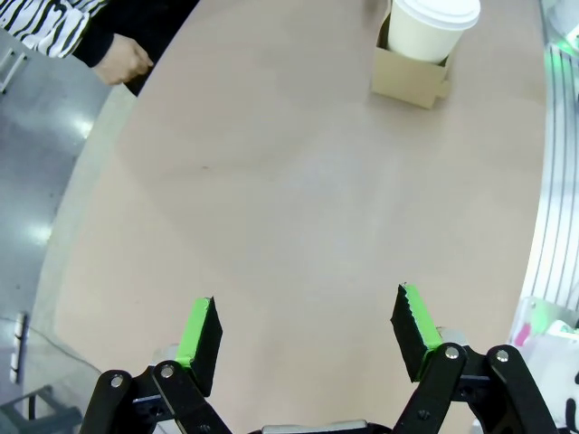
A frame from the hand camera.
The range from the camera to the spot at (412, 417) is 0.071 m.
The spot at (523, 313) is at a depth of 0.438 m.
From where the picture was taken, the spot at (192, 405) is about 0.078 m away.
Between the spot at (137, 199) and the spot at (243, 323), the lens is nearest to the spot at (243, 323).
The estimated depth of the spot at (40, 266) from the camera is 1.501 m.
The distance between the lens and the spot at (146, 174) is 0.437 m.
